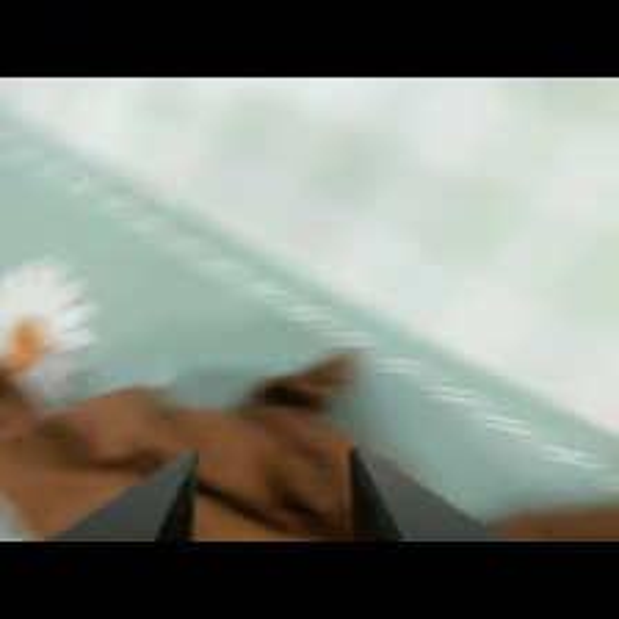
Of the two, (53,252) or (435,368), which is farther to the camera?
(53,252)

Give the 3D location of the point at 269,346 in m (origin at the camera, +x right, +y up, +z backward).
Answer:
(0.000, -0.002, -0.386)

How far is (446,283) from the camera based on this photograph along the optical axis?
337mm

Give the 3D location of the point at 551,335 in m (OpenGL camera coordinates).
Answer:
(0.139, 0.004, -0.313)

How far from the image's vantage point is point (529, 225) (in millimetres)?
316

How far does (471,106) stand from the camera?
32.9 cm

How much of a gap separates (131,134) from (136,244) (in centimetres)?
7.6

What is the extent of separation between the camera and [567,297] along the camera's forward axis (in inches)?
12.15

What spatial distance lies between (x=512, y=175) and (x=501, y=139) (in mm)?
20

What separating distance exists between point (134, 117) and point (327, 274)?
184 millimetres

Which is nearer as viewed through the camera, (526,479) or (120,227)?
(526,479)

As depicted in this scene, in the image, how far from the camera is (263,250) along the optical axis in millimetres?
387

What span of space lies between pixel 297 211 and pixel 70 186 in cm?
18.7

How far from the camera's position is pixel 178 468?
0.175 metres

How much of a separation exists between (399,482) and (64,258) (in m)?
0.365

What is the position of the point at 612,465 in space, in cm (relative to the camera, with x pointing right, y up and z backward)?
(16.3, -5.8, -30.2)

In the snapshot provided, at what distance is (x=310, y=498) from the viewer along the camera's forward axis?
0.344 m

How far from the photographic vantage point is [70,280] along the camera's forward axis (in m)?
0.462

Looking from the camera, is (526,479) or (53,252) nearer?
(526,479)

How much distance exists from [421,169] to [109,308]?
23.1cm

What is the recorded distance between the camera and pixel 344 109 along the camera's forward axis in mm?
362
